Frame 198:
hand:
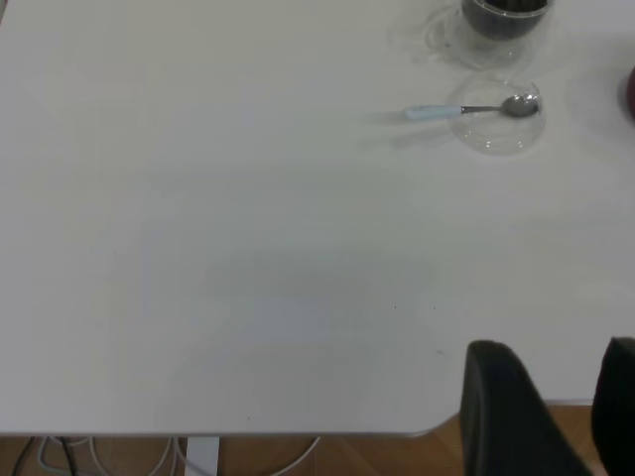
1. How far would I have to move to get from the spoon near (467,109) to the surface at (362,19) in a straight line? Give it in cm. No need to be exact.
15 cm
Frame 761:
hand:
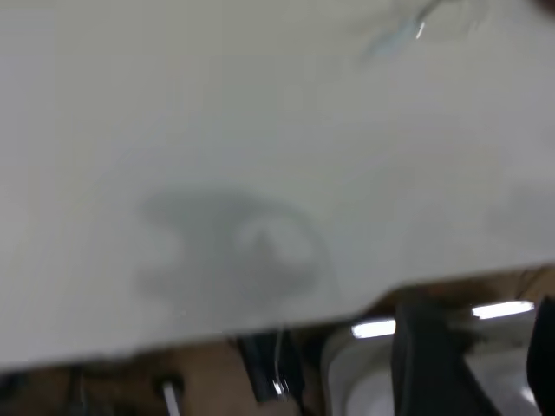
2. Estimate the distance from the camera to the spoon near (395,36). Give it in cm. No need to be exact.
51 cm
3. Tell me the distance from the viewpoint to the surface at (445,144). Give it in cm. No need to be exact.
52 cm
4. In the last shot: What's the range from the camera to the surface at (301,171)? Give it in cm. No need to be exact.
51 cm
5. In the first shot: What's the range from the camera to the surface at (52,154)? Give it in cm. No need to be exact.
54 cm
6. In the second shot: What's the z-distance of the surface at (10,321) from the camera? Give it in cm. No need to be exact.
50 cm
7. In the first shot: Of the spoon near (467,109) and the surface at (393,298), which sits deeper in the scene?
the spoon near (467,109)
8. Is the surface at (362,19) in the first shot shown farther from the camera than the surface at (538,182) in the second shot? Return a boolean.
true
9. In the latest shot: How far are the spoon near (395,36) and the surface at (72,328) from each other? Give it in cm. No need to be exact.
41 cm
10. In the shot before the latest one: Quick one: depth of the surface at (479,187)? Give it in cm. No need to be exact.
53 cm
